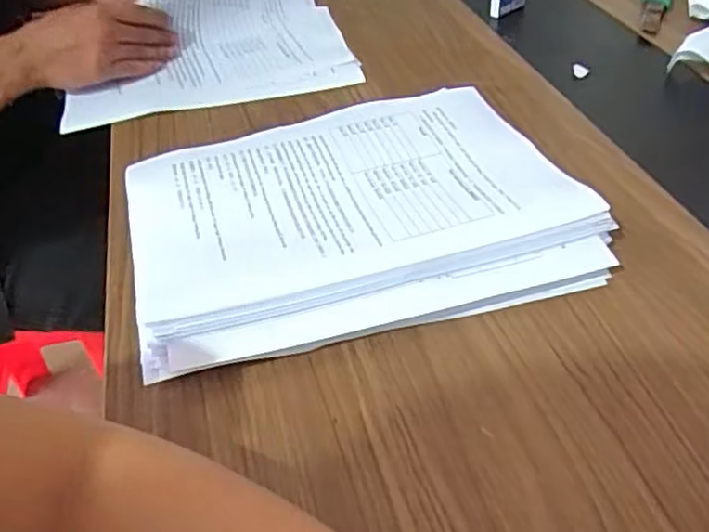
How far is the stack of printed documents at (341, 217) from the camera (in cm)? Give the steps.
Edge pixels: (136, 310), (609, 204)
True size ≈ 36.4 cm
Apparent size = √((609 - 136)² + (310 - 204)²) = 485 px
Focal length ≈ 670 px
Distance from the camera = focal length · true size / apparent size = 670 · 36.4 / 485 = 50.3 cm
